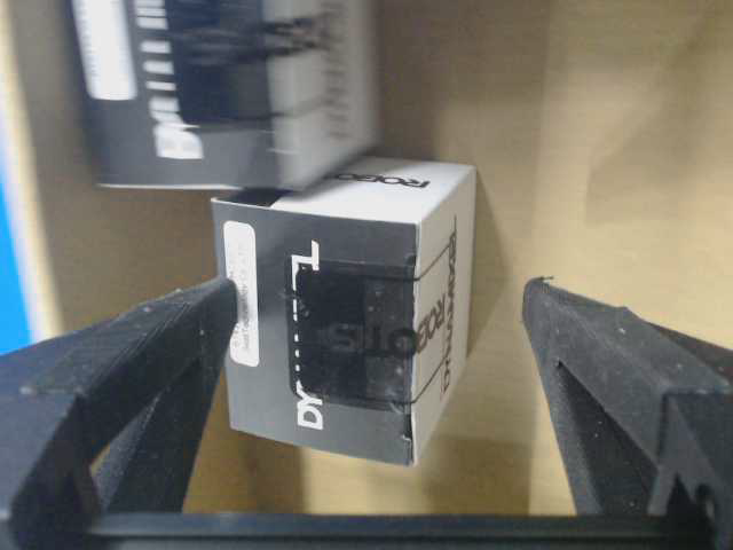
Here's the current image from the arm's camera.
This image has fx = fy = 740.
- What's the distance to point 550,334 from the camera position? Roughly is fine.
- 14 centimeters.
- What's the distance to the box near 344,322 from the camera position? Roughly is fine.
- 16 centimeters.
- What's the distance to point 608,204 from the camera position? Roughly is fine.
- 19 centimeters.
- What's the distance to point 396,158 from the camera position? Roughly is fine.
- 20 centimeters.
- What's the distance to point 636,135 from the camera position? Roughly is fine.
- 18 centimeters.
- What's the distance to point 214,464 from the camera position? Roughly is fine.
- 23 centimeters.
